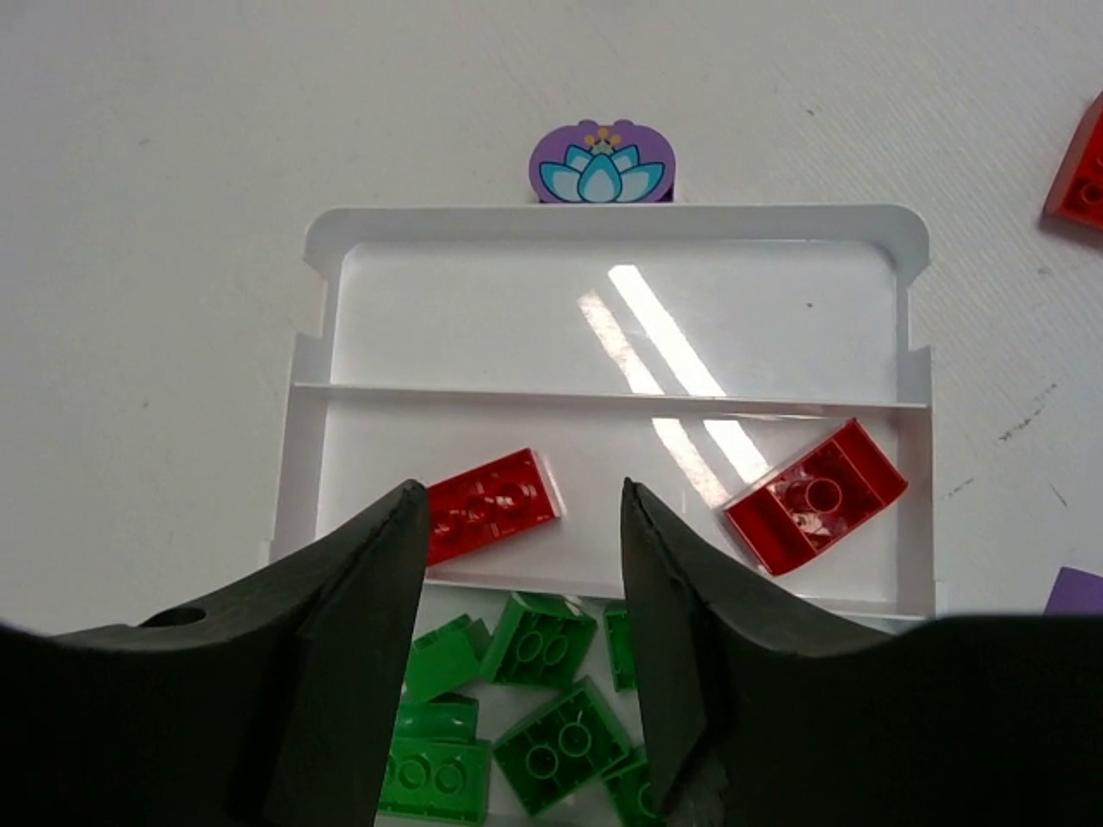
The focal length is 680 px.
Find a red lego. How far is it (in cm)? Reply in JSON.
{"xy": [845, 481], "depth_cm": 24.8}
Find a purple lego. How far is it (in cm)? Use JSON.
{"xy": [588, 162], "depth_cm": 29.0}
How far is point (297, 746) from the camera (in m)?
0.075
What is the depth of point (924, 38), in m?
0.307
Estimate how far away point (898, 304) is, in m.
0.290
